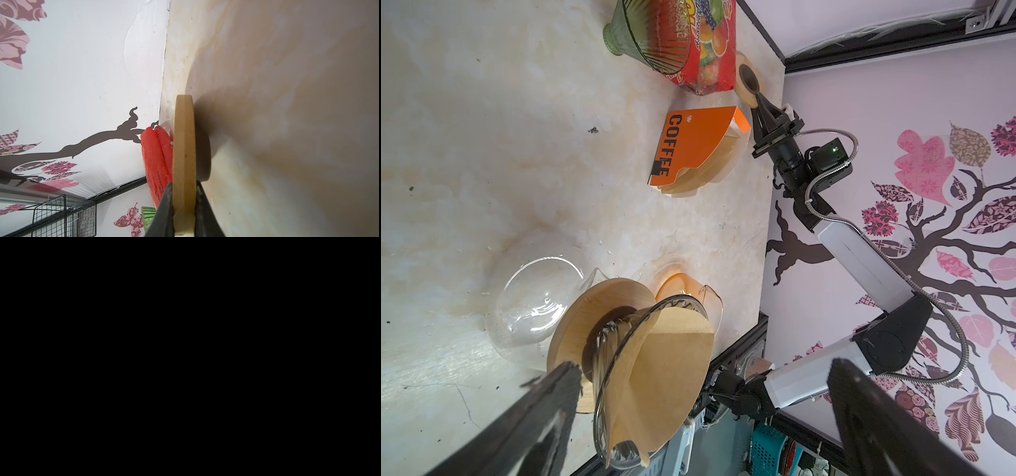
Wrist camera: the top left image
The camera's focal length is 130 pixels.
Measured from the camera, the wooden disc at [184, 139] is 3.1 inches away.
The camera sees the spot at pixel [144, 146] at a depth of 8.6 inches.
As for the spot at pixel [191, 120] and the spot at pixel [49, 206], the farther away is the spot at pixel [49, 206].
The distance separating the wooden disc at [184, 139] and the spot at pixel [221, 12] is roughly 3.1 inches.
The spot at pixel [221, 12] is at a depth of 3.3 inches.
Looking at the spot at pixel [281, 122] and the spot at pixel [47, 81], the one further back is the spot at pixel [47, 81].
